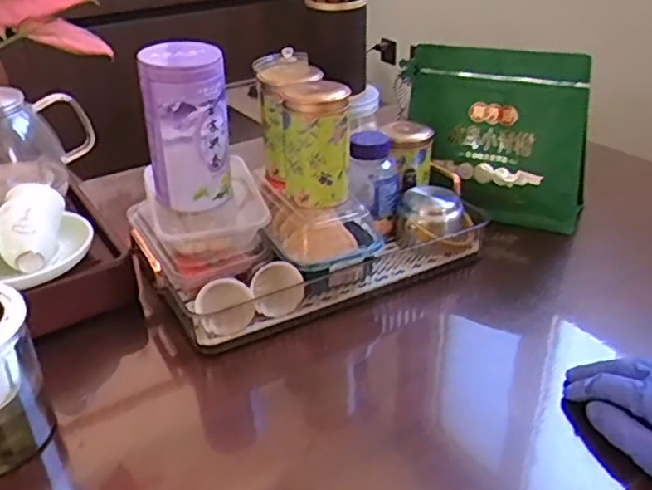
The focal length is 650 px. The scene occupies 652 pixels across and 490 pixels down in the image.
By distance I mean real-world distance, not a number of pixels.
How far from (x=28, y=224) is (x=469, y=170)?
53.1 cm

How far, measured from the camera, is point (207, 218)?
2.283 ft

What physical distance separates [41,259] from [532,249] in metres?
0.590

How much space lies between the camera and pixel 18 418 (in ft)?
1.718

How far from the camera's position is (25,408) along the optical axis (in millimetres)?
528

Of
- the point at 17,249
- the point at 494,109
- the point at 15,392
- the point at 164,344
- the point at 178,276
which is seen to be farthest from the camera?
the point at 494,109

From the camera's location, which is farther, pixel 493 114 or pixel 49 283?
pixel 493 114

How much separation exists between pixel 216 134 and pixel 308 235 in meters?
0.137

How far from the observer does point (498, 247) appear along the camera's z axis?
2.864 ft

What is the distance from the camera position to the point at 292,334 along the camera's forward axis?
2.189ft

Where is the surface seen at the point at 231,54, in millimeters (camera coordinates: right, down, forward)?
(-334, -669, 2290)

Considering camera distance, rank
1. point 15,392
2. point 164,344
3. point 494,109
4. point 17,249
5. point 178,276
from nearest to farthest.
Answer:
point 15,392, point 17,249, point 178,276, point 164,344, point 494,109

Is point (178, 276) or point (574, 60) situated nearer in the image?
point (178, 276)

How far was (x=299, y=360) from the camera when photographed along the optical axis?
686 millimetres

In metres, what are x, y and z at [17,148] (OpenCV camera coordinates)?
(-0.357, -0.112, 0.753)

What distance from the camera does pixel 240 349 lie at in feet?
2.107

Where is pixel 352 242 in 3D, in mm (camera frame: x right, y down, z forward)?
(29, -3, 694)

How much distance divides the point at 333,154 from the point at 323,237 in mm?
97

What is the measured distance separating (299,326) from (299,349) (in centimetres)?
2.8

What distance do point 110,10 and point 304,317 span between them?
1.948m

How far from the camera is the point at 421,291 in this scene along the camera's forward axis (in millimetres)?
743

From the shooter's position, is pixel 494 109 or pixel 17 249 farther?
pixel 494 109

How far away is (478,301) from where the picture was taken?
941mm
